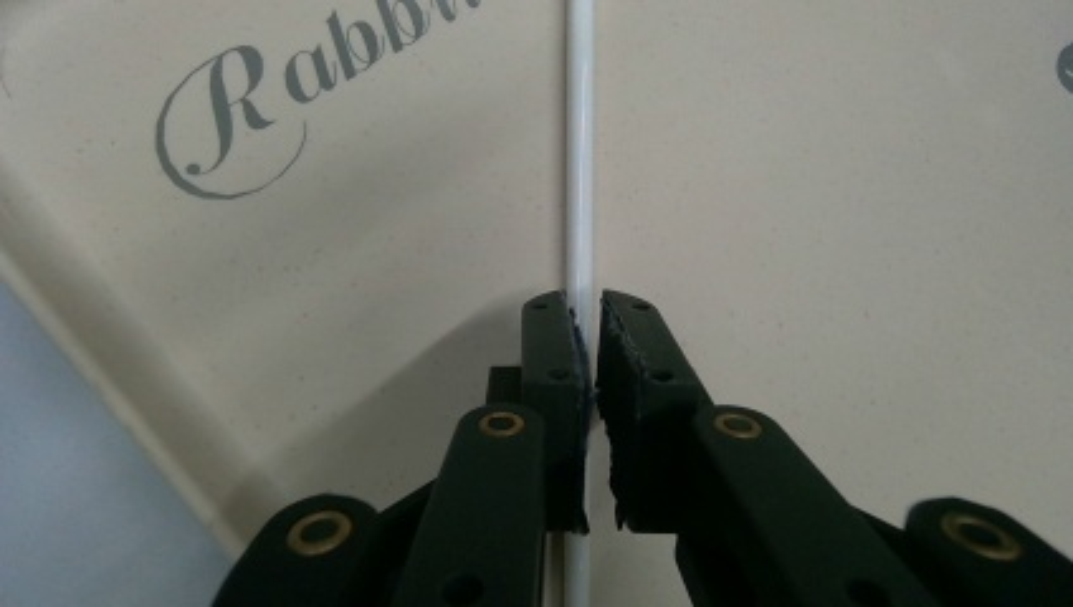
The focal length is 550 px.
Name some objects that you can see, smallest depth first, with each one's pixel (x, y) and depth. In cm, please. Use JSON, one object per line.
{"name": "beige tray", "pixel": [287, 246], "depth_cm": 11.4}
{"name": "white plastic rod", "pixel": [585, 271], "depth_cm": 12.6}

